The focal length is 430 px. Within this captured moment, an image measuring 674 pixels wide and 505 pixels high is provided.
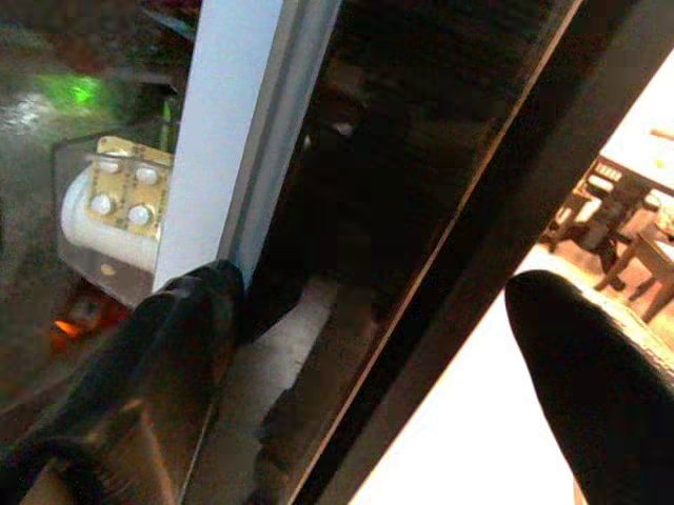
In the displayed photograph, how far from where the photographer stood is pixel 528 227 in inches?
3.24

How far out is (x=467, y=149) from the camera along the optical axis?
74mm

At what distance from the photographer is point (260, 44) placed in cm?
8.3

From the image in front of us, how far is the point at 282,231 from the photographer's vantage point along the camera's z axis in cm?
8.6

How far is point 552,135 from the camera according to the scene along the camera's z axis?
75 mm

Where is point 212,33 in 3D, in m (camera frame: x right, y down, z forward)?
(-0.026, -0.045, 0.087)

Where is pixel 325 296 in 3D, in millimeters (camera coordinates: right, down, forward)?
(-2, 10, 91)

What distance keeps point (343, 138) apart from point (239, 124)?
28 mm

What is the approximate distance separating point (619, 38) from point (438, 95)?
0.099 ft

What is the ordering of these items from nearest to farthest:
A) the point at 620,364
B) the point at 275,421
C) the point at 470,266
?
the point at 620,364 < the point at 470,266 < the point at 275,421

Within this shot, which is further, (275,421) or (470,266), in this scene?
(275,421)

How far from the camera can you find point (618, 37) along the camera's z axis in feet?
0.223

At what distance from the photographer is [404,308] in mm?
92

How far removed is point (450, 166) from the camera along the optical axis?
75 mm

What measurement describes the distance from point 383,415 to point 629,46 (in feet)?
0.304

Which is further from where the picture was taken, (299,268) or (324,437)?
(324,437)

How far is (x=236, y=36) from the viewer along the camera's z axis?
0.279 feet

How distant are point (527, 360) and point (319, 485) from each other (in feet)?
0.227

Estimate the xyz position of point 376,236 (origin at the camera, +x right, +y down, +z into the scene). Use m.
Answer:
(0.008, -0.003, 0.082)

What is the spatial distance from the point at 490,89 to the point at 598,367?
0.049 metres

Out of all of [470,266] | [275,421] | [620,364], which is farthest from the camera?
[275,421]

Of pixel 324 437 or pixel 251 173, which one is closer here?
pixel 251 173

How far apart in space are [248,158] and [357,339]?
4.6 centimetres
